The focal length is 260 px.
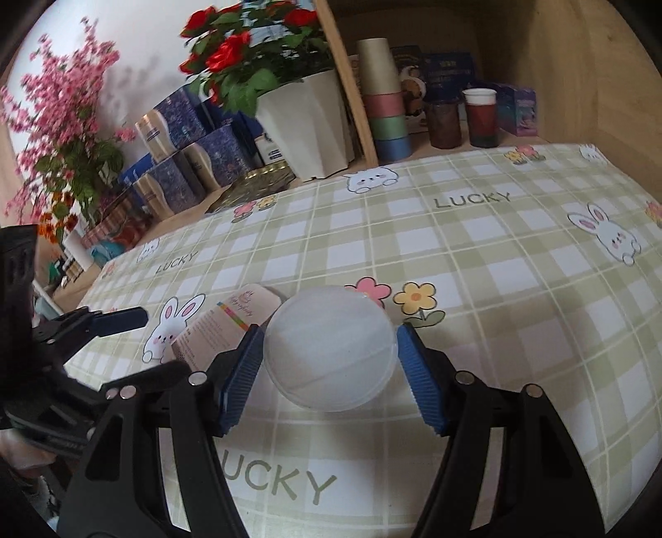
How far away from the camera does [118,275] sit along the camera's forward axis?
411mm

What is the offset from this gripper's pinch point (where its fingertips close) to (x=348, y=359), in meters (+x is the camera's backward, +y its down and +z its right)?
(0.015, 0.007, 0.007)

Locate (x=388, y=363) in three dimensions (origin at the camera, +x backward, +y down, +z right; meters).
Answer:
(-0.111, 0.046, 0.027)

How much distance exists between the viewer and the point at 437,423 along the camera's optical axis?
63mm

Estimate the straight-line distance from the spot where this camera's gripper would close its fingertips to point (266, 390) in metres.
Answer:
0.07

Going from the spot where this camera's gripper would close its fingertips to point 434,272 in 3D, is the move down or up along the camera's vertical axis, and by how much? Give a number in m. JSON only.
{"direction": "up", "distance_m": 0.031}

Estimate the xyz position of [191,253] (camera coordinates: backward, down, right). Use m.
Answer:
(-0.343, -0.018, -0.211)

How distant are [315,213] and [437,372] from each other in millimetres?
257

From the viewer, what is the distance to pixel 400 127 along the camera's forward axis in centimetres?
39.3

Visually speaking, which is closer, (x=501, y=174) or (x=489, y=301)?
(x=489, y=301)

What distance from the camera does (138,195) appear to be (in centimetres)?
67.0

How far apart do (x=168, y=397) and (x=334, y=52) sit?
41.5cm

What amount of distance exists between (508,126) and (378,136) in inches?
13.28

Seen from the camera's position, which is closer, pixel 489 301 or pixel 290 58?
pixel 489 301

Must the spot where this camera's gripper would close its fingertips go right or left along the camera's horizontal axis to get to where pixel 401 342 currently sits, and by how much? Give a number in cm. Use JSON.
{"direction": "right", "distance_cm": 3.2}

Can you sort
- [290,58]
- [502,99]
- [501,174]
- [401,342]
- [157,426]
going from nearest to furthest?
1. [157,426]
2. [401,342]
3. [501,174]
4. [290,58]
5. [502,99]

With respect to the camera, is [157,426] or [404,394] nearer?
[157,426]

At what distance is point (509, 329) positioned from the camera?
0.13m

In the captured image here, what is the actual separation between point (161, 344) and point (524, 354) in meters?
0.31

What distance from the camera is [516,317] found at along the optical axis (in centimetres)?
13.3

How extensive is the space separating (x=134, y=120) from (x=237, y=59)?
775mm

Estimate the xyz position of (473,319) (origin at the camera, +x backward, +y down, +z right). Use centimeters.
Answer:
(-14.4, 3.5, 9.2)

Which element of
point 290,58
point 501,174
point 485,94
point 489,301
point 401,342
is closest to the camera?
point 401,342

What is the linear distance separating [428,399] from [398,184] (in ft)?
0.91

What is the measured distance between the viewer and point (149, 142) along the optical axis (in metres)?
0.54

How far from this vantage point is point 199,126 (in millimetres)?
531

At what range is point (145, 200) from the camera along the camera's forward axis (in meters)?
0.64
